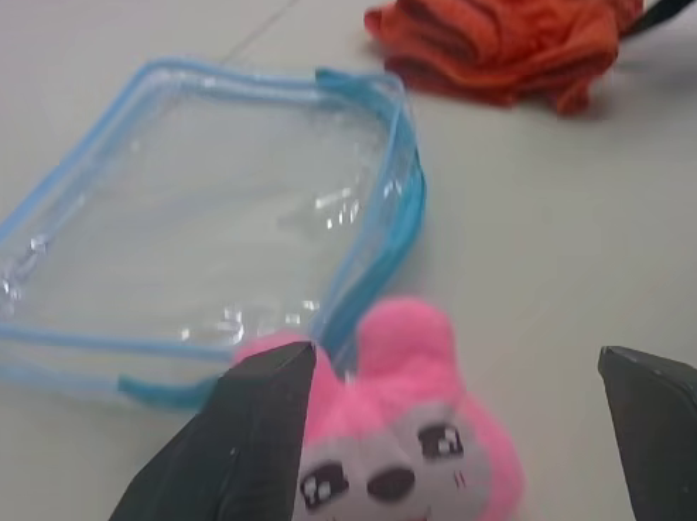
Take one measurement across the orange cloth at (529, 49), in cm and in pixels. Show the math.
Actual span ≈ 17.2 cm
Edge pixels: (386, 49), (617, 49)
Span in the image = 617 - 386 = 231 px
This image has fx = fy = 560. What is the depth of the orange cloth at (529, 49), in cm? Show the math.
Distance = focal length · actual span / span in the image = 560 · 17.2 / 231 = 41.7 cm
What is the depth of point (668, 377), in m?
0.078
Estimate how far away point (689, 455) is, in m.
0.071
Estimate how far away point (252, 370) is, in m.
0.083
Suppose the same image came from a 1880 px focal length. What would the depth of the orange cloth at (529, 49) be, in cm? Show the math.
Distance = focal length · actual span / span in the image = 1880 · 17.2 / 231 = 140.0 cm
